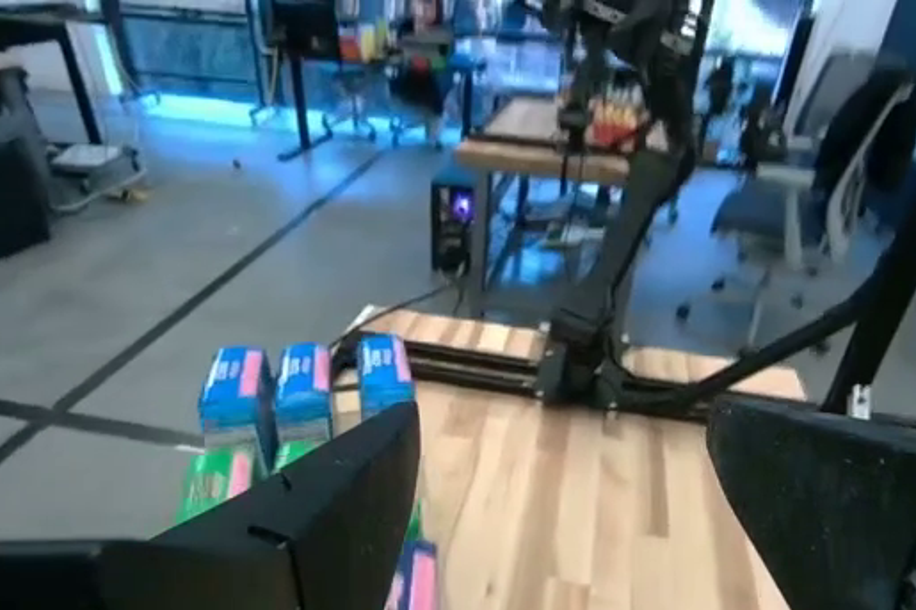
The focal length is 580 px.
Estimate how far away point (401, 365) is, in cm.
47.9
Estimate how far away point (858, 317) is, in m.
0.732
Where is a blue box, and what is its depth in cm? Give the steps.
Pixel: (303, 408)
Endpoints: (276, 393), (329, 393)
Apparent size = 329 - 276 = 53 px
True size ≈ 4.0 cm
Depth = focal length · true size / apparent size = 580 · 4.0 / 53 = 43.8 cm
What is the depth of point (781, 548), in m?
0.082
